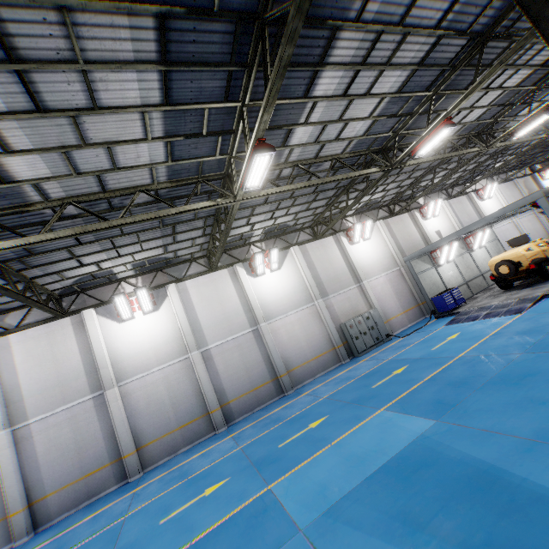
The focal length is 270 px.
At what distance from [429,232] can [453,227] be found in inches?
118

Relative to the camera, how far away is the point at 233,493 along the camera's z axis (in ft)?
24.3

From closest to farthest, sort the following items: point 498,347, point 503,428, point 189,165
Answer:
point 503,428 < point 189,165 < point 498,347

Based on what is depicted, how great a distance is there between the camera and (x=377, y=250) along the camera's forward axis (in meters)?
20.6

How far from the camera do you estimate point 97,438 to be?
12.2m

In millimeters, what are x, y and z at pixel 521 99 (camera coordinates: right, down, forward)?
(12192, -8630, 13570)

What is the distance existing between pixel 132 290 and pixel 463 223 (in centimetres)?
2708

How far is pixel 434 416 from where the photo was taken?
6949 mm

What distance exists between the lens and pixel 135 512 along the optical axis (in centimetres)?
881

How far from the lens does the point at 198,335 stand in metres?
14.8

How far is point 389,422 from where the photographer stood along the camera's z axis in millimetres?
7609

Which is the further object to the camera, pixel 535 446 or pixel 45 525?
pixel 45 525

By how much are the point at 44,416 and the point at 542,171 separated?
49.2 meters

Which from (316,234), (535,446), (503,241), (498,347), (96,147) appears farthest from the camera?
(503,241)

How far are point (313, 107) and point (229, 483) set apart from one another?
37.4 feet

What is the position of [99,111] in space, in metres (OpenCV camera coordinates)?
(-3.66, -3.41, 5.72)

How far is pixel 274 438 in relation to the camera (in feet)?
32.5

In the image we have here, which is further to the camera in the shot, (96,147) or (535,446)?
(96,147)

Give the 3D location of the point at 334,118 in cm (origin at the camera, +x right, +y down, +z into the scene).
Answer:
(201, -524, 923)

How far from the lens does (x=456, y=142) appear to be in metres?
15.8

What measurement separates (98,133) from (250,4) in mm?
4159

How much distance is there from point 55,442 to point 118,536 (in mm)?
6373

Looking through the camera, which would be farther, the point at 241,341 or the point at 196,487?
the point at 241,341
